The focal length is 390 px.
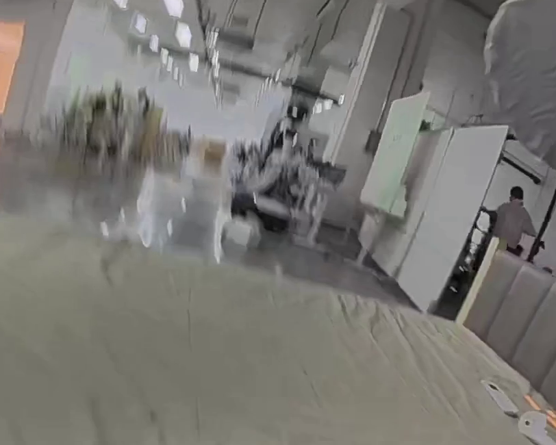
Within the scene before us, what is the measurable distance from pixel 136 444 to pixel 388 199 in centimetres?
417.3

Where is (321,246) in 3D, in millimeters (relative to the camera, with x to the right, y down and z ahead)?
(516, 280, 4622)

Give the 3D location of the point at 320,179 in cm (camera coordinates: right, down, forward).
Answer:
(49.6, -50.5, 454.5)

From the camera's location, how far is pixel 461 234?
9.906 feet

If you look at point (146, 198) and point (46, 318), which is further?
point (146, 198)

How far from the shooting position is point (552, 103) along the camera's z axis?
50.01 inches

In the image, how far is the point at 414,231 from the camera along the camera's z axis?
12.862 feet

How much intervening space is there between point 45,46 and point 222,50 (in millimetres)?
3390

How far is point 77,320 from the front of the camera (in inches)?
22.94

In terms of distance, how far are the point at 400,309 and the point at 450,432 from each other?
0.719 metres

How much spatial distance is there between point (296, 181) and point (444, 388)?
400.2 centimetres

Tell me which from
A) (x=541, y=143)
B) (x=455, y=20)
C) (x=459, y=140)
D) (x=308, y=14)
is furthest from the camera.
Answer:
(x=308, y=14)

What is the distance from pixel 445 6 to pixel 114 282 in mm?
7682

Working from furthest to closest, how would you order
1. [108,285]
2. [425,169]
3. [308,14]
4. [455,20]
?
[308,14], [455,20], [425,169], [108,285]

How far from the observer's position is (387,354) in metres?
0.905

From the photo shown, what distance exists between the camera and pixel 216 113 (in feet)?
24.689

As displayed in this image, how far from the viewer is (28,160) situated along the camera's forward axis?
4801 mm

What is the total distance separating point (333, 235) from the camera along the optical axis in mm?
5666

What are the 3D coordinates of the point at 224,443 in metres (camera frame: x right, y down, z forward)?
(-0.065, 0.273, 0.426)

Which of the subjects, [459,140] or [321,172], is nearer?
[459,140]

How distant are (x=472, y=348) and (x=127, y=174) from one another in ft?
17.664

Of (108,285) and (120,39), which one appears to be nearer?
(108,285)

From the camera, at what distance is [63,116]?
614.3 centimetres
